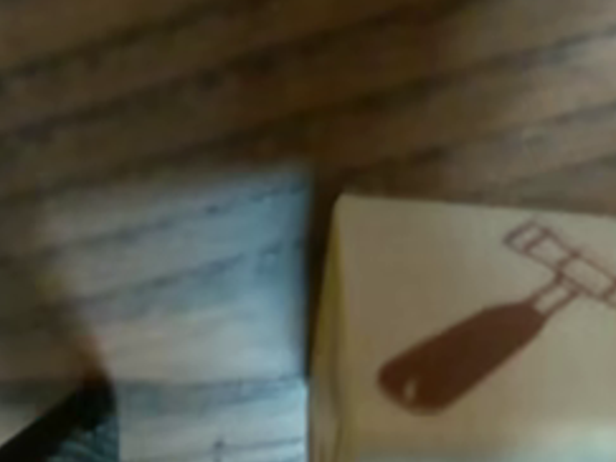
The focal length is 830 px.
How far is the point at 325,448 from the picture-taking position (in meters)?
0.074

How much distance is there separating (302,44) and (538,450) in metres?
0.038

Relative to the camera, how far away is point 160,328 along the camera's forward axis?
0.092 meters

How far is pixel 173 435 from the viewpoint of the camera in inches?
4.03

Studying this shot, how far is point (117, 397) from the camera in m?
0.098

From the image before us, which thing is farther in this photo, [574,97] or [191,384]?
[191,384]

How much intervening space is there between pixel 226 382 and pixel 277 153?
1.23 inches

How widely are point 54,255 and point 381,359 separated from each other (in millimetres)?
37

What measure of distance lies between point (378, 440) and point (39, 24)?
44 millimetres

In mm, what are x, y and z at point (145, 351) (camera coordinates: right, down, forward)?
(-18, 13, 94)

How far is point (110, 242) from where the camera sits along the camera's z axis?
0.277ft

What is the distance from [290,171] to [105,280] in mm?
24

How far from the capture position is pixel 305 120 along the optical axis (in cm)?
7.5

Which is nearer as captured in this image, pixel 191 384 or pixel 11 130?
pixel 11 130

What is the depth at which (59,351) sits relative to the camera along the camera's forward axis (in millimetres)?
93

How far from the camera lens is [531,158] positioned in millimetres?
78

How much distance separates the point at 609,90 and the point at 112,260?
5.2cm

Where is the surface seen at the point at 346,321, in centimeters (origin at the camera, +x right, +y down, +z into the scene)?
(0.3, 0.7, 7.0)

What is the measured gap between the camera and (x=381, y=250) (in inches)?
2.99

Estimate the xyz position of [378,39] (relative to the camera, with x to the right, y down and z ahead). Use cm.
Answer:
(0.6, -1.7, 7.0)
